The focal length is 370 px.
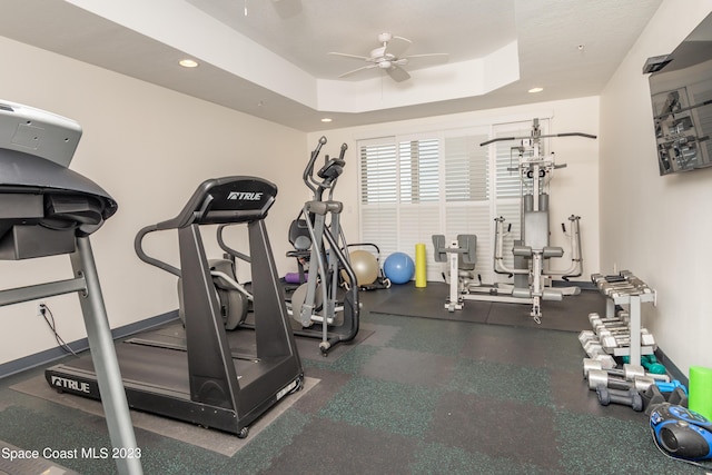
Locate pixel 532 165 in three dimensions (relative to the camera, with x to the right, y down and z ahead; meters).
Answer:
(2.17, -0.89, 4.60)

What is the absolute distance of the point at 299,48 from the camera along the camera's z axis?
425 cm

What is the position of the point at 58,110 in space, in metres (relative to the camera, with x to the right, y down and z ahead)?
(-2.56, -1.09, 3.21)

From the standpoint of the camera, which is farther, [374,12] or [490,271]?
[490,271]

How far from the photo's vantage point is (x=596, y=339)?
10.1ft

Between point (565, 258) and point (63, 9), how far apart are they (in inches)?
237

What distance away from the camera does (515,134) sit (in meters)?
5.46

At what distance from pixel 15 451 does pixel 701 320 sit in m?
3.54

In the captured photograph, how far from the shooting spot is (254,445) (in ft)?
6.41

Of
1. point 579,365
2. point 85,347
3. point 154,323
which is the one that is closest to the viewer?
point 579,365

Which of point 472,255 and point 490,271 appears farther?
point 490,271

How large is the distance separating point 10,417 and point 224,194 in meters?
1.94

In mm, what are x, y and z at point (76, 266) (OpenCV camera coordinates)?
(-858, 89, 1145)

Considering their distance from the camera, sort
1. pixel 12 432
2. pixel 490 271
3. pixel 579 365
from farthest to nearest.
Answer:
pixel 490 271
pixel 579 365
pixel 12 432

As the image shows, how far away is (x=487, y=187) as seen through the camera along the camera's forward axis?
5.60m

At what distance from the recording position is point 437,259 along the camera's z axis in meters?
4.70

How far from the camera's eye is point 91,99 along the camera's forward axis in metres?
3.45

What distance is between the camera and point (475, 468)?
1.74 m

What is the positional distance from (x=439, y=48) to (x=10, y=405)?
197 inches

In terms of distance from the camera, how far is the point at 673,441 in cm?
173

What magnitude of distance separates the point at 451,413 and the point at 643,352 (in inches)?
60.6

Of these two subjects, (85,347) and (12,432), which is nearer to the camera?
(12,432)

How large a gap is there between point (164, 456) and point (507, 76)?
4.77 meters
